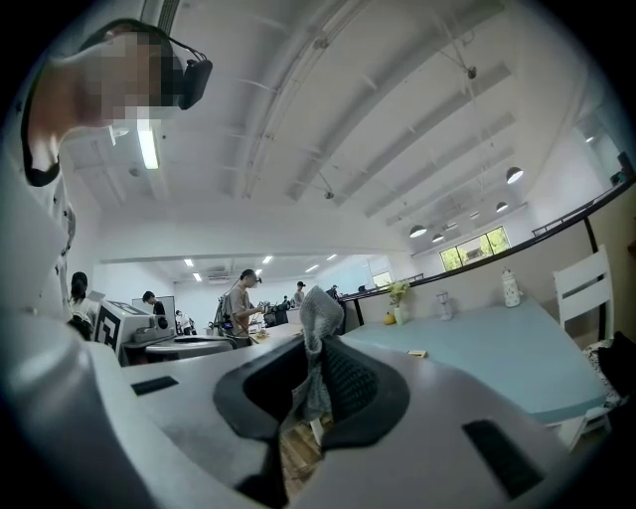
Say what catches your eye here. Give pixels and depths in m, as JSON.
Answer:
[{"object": "grey cloth", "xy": [316, 342], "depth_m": 0.093}]

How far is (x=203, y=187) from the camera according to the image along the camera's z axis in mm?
2309

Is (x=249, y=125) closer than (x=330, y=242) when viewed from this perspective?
Yes

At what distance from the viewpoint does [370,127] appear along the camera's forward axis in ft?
7.26

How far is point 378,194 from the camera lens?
420.8cm

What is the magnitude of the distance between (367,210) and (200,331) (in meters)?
7.28

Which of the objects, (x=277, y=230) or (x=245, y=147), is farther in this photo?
(x=277, y=230)

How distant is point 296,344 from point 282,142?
9.520 feet

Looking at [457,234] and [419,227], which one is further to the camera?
[457,234]

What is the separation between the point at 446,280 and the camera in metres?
0.78

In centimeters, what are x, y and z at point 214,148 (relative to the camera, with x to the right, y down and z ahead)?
(-165.5, -172.9, 175.1)

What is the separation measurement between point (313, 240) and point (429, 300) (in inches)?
110.92

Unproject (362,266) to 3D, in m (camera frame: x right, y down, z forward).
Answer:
(1.569, 0.305, 5.406)

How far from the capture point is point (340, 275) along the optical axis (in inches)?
215.61

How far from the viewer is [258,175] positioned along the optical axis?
2313 mm

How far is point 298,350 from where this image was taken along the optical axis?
0.09 metres

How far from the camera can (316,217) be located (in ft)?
12.16

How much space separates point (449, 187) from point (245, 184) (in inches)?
230.82
